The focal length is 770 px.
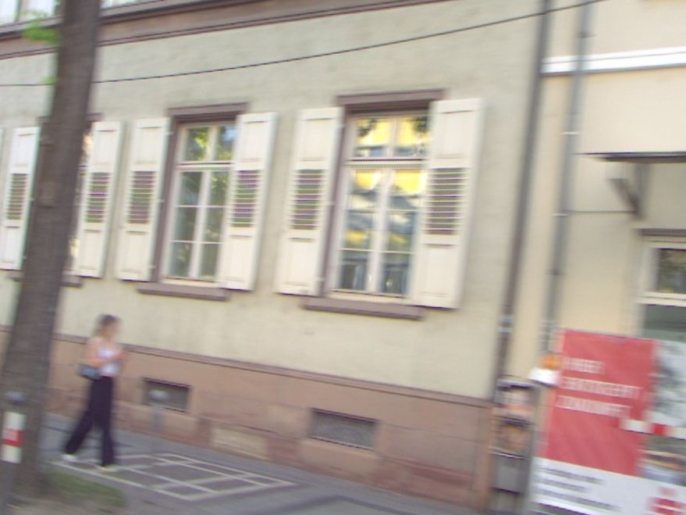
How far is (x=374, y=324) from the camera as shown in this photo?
9.46 meters

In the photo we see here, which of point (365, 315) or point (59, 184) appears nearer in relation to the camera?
point (59, 184)

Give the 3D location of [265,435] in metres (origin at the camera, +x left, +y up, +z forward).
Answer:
(1.00, -2.21, 9.76)

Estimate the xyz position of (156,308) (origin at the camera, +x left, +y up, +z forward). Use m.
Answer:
(2.73, -0.71, 11.14)

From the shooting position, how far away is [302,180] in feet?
33.5

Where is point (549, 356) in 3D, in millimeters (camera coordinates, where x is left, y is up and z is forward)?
(-2119, -989, 8012)

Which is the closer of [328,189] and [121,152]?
[328,189]

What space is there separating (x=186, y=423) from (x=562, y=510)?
512cm

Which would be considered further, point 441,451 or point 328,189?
point 328,189

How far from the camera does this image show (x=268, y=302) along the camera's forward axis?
10264mm

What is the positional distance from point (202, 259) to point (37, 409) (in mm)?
5204

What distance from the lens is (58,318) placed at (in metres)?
6.42

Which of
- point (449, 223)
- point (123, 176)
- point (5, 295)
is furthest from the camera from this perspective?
point (5, 295)

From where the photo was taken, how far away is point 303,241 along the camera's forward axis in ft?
33.1

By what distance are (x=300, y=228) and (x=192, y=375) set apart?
2.50 metres

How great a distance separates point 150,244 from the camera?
37.2 ft

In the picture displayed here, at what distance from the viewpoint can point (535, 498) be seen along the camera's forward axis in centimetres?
765

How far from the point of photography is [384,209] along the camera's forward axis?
32.5ft

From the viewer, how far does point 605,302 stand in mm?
8226

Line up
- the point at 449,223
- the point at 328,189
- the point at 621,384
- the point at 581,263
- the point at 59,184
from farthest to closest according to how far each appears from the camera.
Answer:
the point at 328,189 → the point at 449,223 → the point at 581,263 → the point at 621,384 → the point at 59,184

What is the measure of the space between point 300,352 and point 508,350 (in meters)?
2.72

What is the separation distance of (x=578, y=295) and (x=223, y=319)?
4712mm

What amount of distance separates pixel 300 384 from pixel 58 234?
4172 mm
